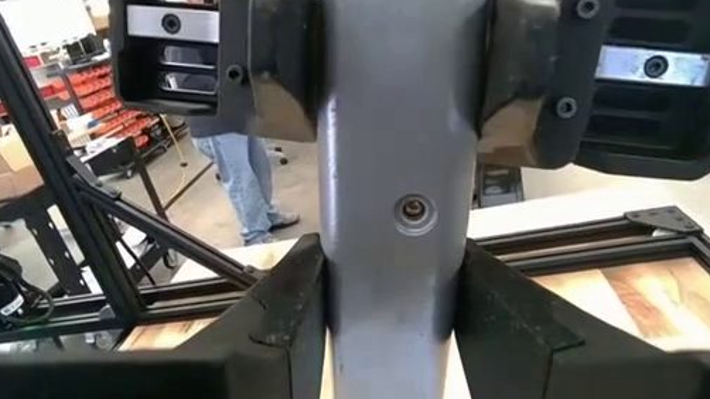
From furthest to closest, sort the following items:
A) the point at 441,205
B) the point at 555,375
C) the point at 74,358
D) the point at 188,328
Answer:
the point at 188,328 → the point at 441,205 → the point at 555,375 → the point at 74,358

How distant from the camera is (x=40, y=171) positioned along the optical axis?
571 millimetres

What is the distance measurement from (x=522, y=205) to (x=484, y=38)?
66.0 centimetres

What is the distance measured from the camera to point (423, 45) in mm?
76

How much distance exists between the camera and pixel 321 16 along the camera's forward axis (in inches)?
3.02

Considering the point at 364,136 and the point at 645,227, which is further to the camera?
the point at 645,227

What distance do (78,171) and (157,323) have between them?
0.240 meters

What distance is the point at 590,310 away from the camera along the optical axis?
0.481 meters

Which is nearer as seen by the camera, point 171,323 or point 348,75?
point 348,75

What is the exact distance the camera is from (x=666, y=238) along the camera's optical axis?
0.521m

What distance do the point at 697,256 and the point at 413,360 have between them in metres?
0.542

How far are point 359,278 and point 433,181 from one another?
2.4 cm

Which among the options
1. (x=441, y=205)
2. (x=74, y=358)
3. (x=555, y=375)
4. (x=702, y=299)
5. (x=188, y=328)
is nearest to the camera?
(x=74, y=358)

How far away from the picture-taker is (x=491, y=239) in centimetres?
61.2

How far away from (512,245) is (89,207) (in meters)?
0.549

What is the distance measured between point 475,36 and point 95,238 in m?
0.655

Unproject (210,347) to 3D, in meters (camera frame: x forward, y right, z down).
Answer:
(0.058, -0.018, 0.018)

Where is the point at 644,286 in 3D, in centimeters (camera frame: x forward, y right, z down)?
(49.2, 30.5, 9.1)

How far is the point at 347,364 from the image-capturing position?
9.9cm

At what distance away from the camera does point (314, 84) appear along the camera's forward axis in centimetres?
8.3

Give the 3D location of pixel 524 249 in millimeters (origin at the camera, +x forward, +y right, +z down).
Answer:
(584, 212, 63)

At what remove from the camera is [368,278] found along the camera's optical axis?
91 mm

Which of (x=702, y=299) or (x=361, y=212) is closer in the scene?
(x=361, y=212)
